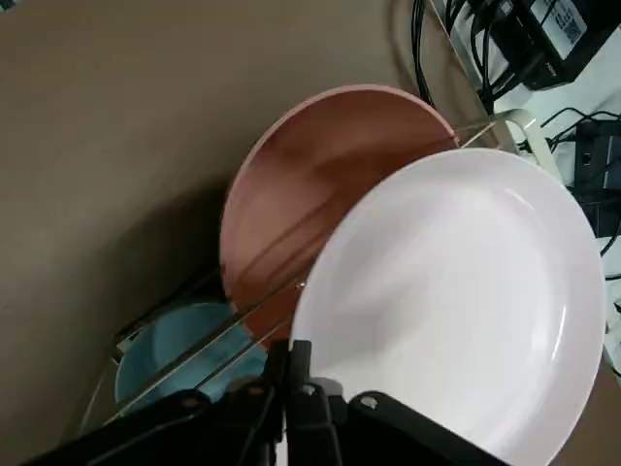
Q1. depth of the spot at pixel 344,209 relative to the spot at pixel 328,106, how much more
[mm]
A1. My estimate is 105 millimetres.

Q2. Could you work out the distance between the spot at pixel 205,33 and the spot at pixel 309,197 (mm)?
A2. Somewhere around 170 millimetres.

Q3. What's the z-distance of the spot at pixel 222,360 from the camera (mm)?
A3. 298 millimetres.

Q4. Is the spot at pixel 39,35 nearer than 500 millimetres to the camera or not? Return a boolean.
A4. True

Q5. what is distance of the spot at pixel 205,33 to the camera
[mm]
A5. Depth: 328 millimetres.

